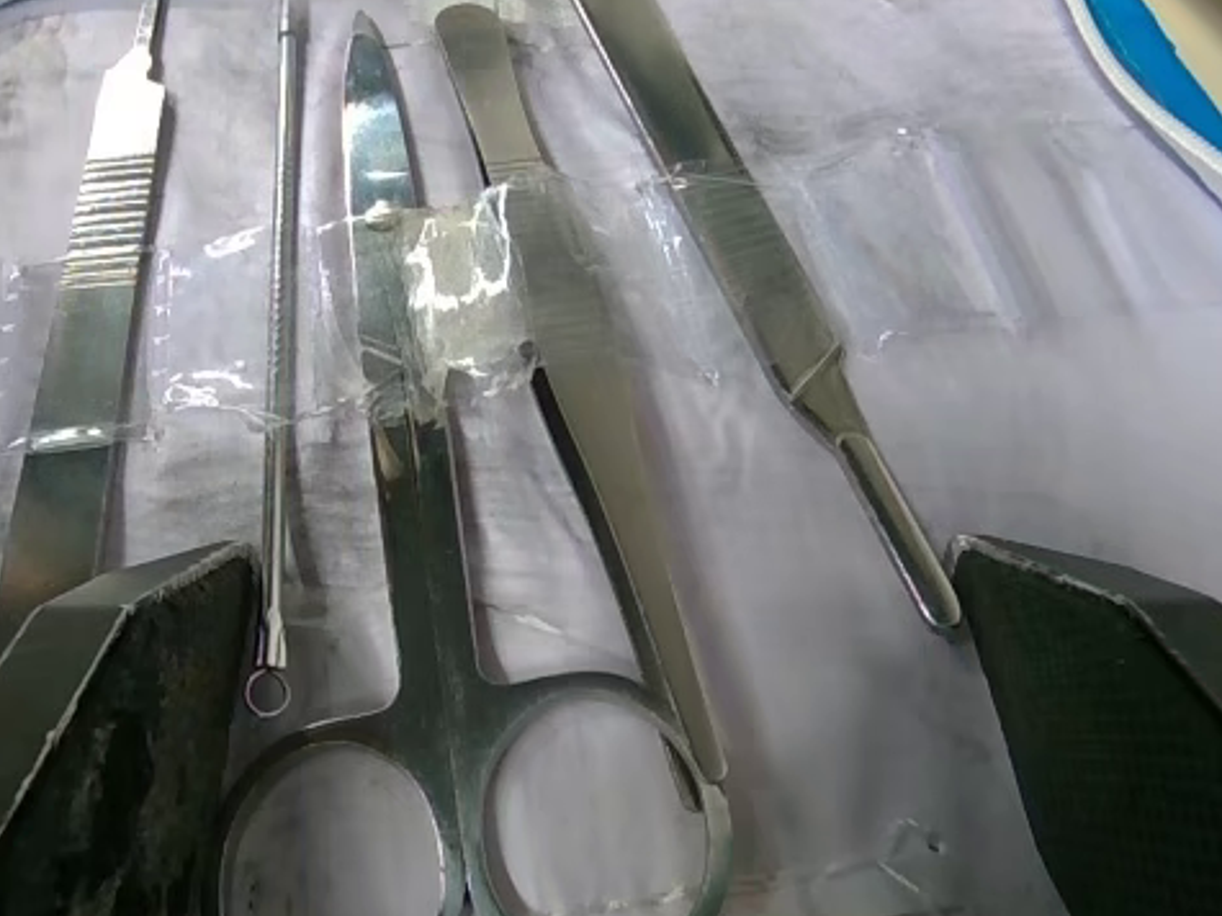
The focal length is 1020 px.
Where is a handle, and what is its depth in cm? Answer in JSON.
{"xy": [904, 536], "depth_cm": 10.5}
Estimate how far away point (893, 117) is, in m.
0.136
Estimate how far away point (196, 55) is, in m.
0.147
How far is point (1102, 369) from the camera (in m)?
0.112
